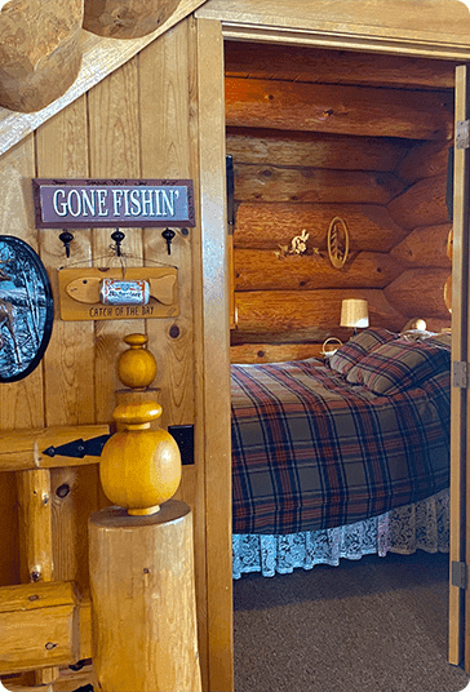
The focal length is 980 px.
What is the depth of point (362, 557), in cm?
452.4
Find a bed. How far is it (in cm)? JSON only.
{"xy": [342, 452], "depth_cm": 434.1}
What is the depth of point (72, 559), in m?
3.131
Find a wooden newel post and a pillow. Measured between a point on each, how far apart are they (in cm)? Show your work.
Wooden newel post: at (143, 557), depth ~ 225.1 cm
Pillow: at (399, 366), depth ~ 466.3 cm
Offset in the image plane ~ 106.5 cm
Depth offset = 466.3 - 225.1 = 241.2 cm
Total distance = sqrt(offset in the image plane**2 + depth offset**2) = sqrt(106.5**2 + 241.2**2) = 263.7 cm
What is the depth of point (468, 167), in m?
3.645
